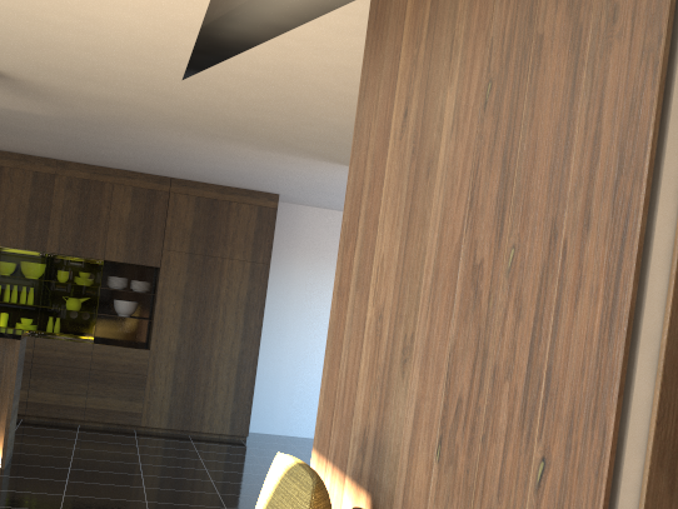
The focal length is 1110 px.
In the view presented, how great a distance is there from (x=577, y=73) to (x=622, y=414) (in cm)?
66

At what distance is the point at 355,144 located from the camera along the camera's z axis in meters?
3.96

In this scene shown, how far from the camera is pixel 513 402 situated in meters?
2.10

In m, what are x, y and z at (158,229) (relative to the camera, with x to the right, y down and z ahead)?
(-1.89, -0.25, 11.84)

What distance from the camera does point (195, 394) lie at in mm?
11872

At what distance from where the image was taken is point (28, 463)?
895 centimetres

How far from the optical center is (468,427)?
2338 millimetres

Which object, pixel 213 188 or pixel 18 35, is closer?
pixel 18 35

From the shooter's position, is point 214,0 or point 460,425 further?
point 214,0

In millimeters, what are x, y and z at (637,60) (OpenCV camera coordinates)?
(481, -313, 1788)

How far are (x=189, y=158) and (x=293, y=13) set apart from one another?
4317 millimetres

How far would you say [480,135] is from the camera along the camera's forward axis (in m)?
2.55

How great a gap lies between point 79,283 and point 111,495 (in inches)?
175

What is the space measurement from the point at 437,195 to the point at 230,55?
445 centimetres

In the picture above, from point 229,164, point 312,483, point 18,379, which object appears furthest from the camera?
point 229,164

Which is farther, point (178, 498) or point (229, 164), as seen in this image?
point (229, 164)

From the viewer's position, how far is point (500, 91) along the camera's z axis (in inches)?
96.5

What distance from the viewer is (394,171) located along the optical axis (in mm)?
3327

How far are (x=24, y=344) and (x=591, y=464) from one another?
7915mm

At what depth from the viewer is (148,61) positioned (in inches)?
236

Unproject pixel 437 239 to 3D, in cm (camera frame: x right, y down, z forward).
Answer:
(25, -4, 278)

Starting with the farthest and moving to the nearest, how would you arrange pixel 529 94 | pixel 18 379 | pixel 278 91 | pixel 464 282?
pixel 18 379, pixel 278 91, pixel 464 282, pixel 529 94

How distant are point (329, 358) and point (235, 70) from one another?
2.43m
